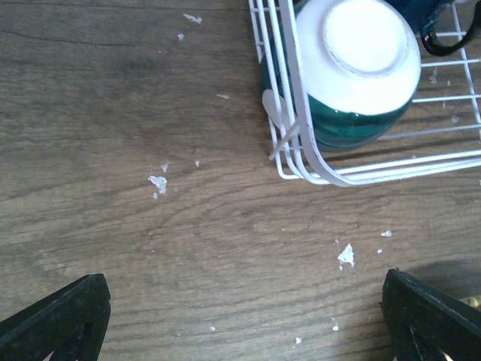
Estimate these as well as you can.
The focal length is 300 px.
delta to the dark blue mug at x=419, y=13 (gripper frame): 12.2 cm to the right, 9.4 cm up, 16.3 cm forward
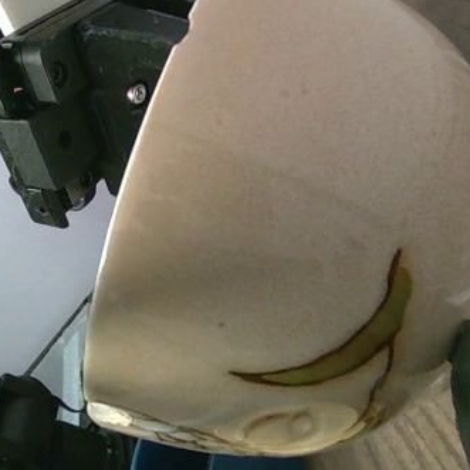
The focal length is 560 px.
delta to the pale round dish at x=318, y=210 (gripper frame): 1.9 cm to the right, 2.8 cm up, 0.1 cm forward
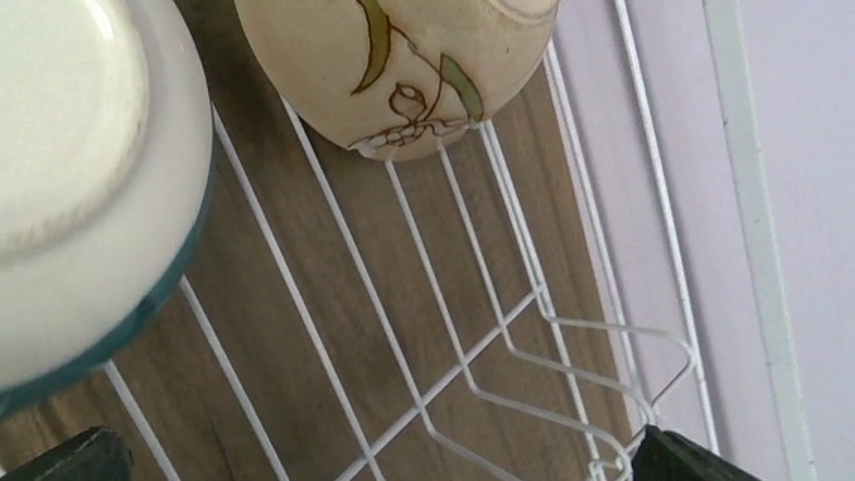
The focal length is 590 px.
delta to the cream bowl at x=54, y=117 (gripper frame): 4.9 cm to the left, 5.3 cm up, 1.4 cm forward
